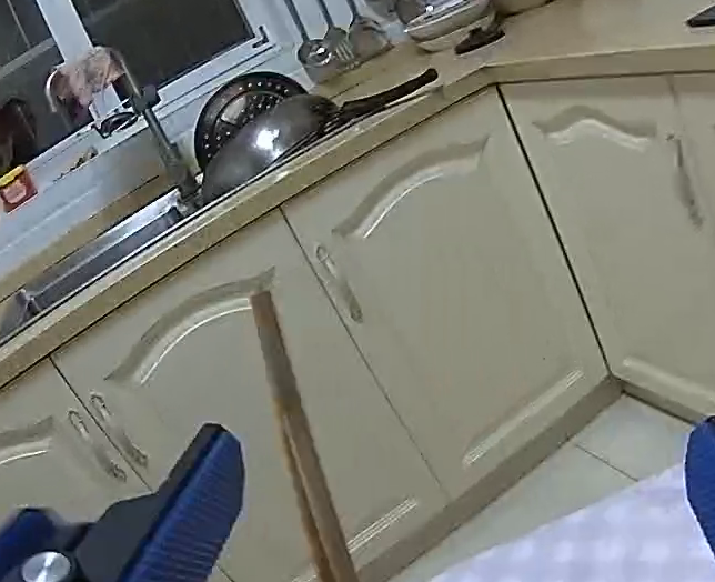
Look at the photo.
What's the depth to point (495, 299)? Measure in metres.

Around 1.218m.

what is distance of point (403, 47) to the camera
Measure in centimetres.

Around 160.7cm.

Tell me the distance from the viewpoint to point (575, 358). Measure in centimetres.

Around 132.4cm.

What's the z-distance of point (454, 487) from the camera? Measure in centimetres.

Around 127.8cm.

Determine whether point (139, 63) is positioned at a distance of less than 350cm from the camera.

Yes.

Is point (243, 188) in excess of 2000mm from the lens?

No.

